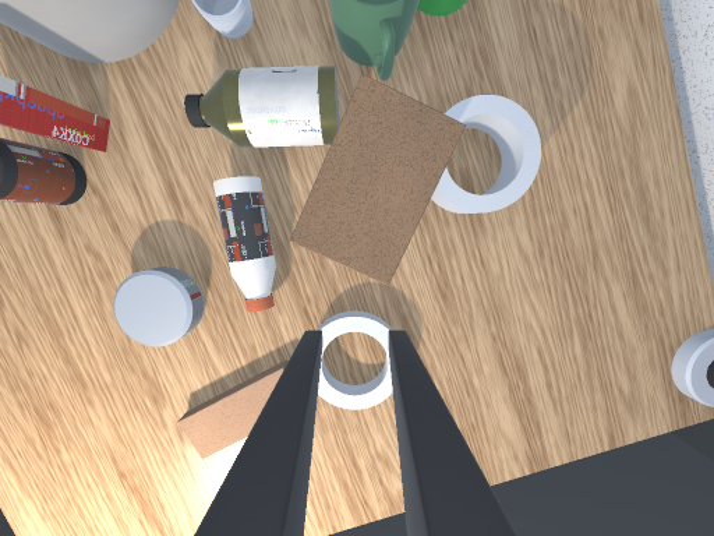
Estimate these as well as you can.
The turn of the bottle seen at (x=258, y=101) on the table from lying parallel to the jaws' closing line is 2 degrees.
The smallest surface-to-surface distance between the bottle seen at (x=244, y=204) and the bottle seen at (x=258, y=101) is 2.9 centimetres.
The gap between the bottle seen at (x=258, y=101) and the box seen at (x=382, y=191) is 1.6 centimetres.
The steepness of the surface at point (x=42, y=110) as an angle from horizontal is 90 degrees.
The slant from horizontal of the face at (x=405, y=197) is 0 degrees.
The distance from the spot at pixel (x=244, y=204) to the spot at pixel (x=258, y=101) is 9.5 centimetres.
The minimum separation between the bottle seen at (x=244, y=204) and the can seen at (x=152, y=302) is 5.0 centimetres.
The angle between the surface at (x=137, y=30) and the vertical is 2 degrees.
